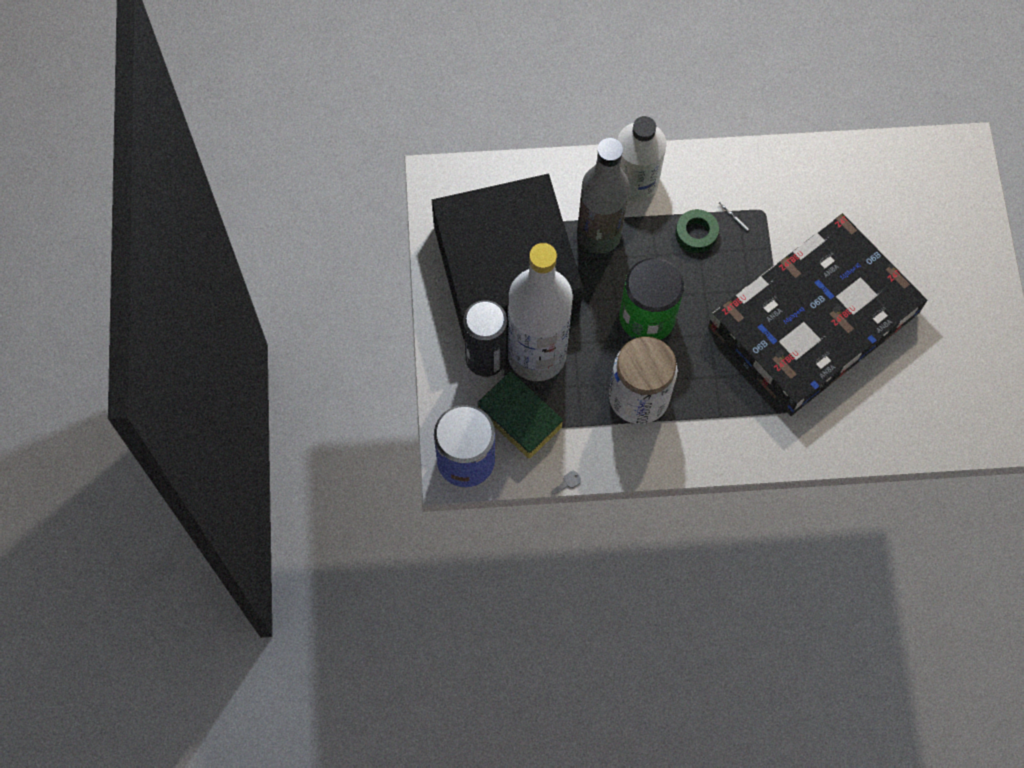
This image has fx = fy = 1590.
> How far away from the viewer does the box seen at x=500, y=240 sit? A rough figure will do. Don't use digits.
Seven feet.
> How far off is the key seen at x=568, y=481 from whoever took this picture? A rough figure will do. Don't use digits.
Seven feet.
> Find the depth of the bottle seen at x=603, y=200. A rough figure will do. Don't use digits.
Seven feet.
